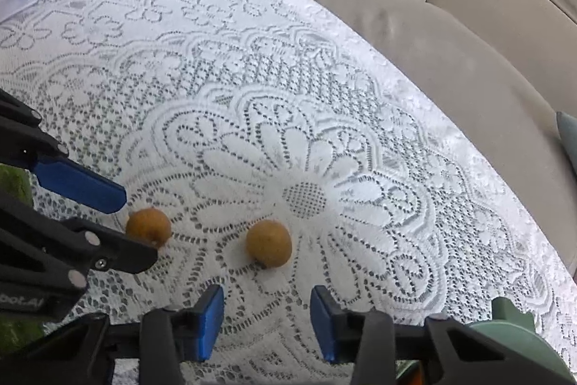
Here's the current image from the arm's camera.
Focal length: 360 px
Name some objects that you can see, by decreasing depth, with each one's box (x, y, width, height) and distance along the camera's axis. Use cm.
1. brown round fruit: [246, 220, 46, 47]; 20.0 cm
2. brown round fruit: [126, 208, 46, 40]; 18.3 cm

